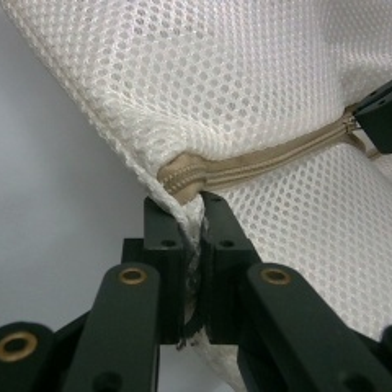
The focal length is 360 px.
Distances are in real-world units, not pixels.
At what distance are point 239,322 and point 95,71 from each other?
0.301 feet

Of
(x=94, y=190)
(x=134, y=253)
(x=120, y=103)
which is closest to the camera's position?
(x=134, y=253)

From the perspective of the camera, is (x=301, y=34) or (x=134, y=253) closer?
(x=134, y=253)

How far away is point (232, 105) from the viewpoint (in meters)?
0.157

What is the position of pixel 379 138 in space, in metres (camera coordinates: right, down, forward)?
(0.098, -0.031, 0.204)

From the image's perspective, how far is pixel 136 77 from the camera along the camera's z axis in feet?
0.418

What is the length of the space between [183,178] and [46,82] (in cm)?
13.3

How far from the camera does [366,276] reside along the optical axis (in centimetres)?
16.6

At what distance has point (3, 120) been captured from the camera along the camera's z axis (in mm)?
168

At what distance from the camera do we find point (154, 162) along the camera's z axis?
0.107 m

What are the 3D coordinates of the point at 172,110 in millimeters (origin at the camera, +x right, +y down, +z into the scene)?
(-9, -32, 134)

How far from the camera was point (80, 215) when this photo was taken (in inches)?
5.98

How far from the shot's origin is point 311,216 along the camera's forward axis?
0.560 feet

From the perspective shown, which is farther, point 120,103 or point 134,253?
point 120,103

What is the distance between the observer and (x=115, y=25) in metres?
0.127

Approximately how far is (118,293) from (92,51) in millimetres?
91

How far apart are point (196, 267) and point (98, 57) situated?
0.261 ft
